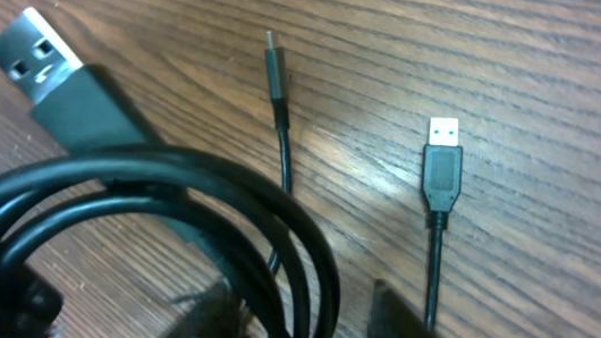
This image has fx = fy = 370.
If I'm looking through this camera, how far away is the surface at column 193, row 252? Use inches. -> 7
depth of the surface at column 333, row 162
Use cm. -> 17
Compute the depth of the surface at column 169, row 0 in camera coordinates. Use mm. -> 215
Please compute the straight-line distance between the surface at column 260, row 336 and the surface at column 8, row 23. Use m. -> 0.26
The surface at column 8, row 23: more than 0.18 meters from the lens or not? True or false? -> True
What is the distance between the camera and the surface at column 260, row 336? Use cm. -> 17
